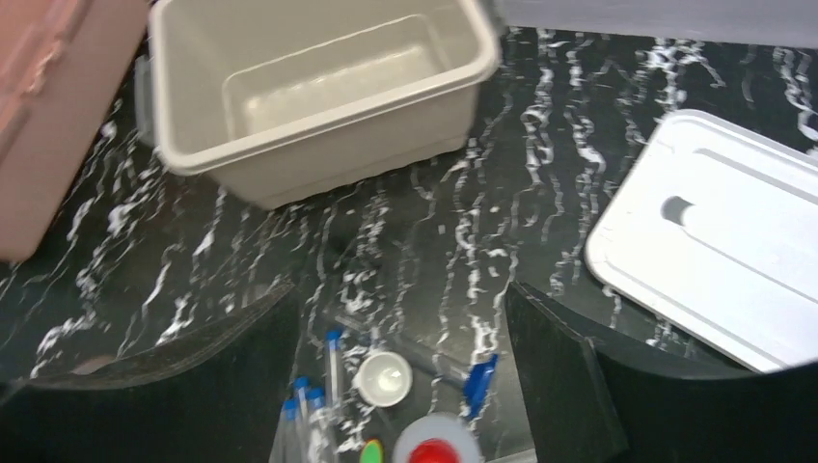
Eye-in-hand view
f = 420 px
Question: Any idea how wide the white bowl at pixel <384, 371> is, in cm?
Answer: 4.9 cm

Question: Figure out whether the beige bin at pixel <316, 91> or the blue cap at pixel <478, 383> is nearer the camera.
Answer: the blue cap

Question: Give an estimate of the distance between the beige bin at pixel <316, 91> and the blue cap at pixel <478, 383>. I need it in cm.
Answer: 39.0 cm

